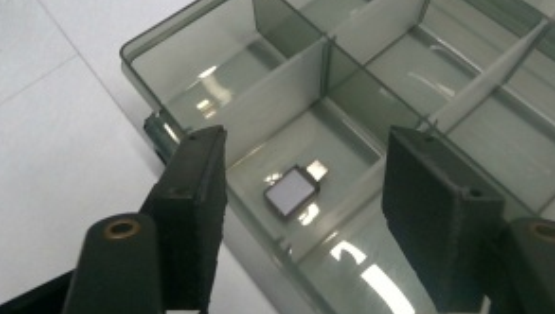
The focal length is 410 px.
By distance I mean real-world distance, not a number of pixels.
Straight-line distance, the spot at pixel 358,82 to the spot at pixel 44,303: 0.123m.
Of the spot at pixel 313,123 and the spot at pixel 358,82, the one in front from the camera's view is the spot at pixel 358,82.
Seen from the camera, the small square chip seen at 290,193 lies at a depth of 0.163m.
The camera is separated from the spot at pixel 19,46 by 0.213m.
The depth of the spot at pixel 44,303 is 0.064m.
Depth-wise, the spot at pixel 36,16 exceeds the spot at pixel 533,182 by 0.053m.
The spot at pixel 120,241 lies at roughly 0.065m from the camera.
